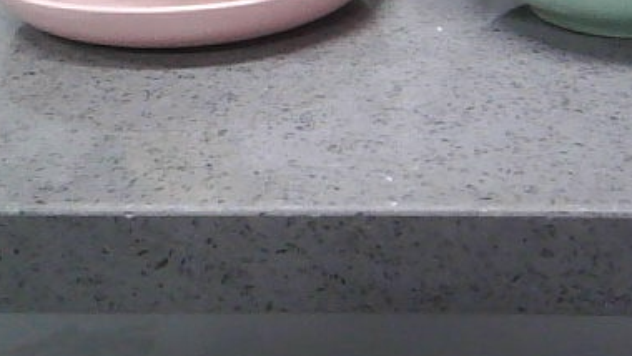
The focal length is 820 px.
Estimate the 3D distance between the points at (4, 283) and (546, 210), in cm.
17.3
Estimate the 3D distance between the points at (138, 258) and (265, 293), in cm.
4.1
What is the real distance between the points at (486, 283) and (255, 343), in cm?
9.2
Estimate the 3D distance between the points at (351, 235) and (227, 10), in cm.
12.7
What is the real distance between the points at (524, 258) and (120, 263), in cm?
12.7
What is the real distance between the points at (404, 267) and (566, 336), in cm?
7.5
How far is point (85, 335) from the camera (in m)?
0.293
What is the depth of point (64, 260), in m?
0.258
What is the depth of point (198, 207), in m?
0.251
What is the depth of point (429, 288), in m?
0.261
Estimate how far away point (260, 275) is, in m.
0.259
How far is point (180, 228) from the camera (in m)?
0.252
